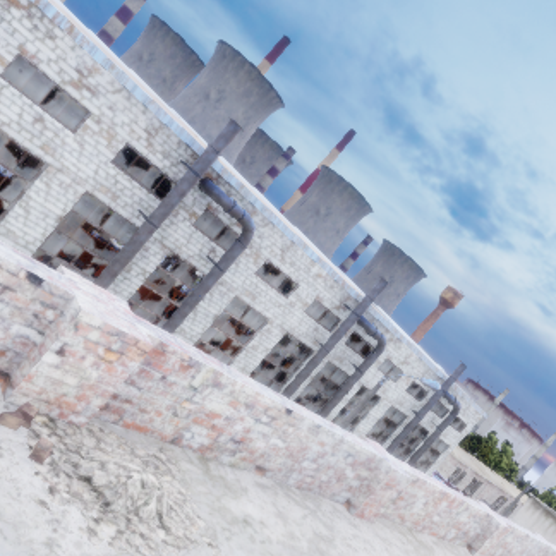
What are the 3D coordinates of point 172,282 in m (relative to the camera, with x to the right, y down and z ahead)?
(-8.71, 0.64, 48.62)

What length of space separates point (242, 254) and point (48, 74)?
439 inches

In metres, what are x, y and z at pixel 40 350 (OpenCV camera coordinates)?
(-1.55, 0.51, 3.84)

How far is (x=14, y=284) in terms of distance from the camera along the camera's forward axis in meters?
3.70

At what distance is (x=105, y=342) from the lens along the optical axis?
12.9ft

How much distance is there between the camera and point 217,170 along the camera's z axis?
25.4 m

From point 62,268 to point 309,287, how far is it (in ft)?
89.7

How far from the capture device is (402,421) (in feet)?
139

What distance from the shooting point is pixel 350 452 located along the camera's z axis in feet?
20.8

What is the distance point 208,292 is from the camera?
28318 millimetres

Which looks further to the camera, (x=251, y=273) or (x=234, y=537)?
(x=251, y=273)

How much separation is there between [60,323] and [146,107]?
20777 mm

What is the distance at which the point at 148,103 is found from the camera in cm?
2291

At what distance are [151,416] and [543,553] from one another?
12.3 metres

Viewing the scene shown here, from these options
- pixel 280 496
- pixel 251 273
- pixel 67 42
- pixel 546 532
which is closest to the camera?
pixel 280 496

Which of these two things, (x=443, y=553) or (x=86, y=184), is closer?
(x=443, y=553)

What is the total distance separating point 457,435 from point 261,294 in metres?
28.3

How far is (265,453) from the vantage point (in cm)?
559

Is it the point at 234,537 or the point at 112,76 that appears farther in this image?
the point at 112,76

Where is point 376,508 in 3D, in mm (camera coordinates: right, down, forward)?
(1311, 3053, 6858)

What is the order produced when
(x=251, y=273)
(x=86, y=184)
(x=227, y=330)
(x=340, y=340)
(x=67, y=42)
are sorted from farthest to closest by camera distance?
(x=227, y=330), (x=340, y=340), (x=251, y=273), (x=86, y=184), (x=67, y=42)

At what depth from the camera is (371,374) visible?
37674 millimetres

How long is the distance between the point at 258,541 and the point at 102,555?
66.7 inches
